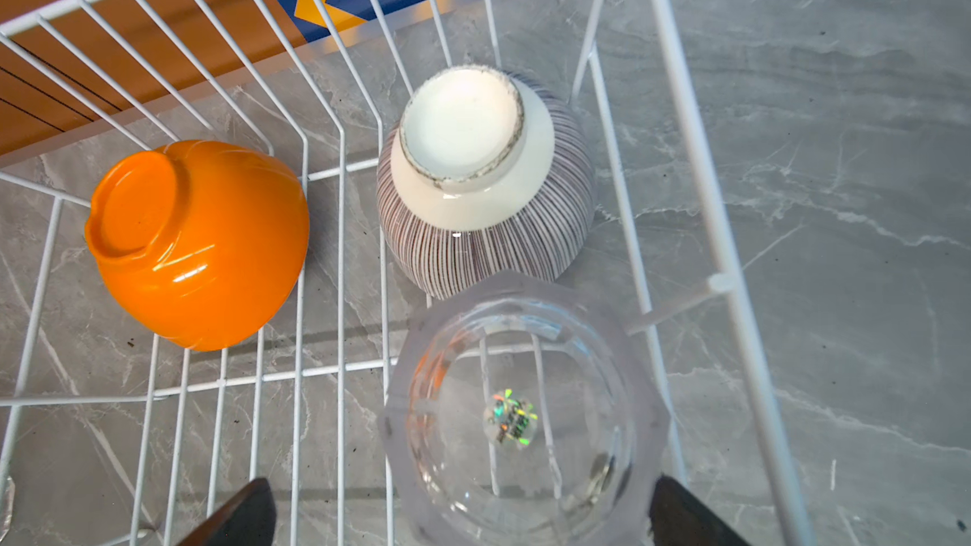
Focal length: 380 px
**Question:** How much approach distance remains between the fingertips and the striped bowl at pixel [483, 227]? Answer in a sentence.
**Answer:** The remaining forward travel before the fingers are even with the striped bowl at pixel [483, 227] is 8.3 cm.

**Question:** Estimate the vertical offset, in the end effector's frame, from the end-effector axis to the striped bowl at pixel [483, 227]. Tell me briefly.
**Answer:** It's 3.7 cm up in the gripper's frame.

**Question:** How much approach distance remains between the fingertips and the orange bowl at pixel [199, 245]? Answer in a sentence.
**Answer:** The remaining forward travel before the fingers are even with the orange bowl at pixel [199, 245] is 10.8 cm.

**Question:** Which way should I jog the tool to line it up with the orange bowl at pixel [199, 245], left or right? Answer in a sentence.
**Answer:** Relative to the end effector, the orange bowl at pixel [199, 245] falls on the left.

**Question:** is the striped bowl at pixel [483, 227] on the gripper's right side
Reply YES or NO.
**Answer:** YES.

